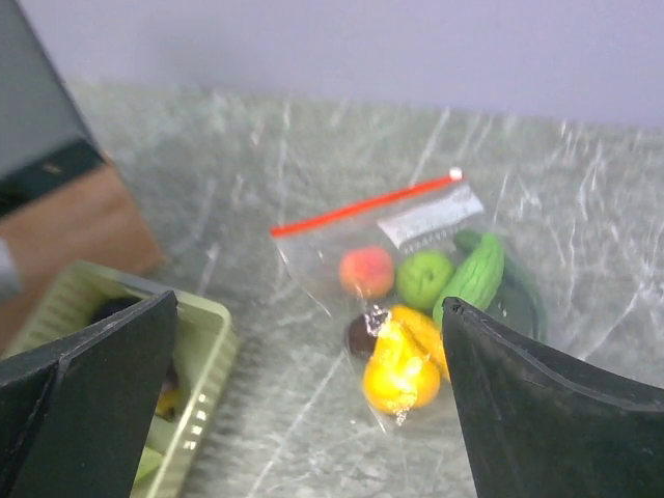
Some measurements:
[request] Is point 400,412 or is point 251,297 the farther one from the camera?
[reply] point 251,297
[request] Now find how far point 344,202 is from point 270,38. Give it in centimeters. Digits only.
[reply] 25.2
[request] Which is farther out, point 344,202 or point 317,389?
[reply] point 344,202
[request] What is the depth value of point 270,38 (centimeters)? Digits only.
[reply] 62.0
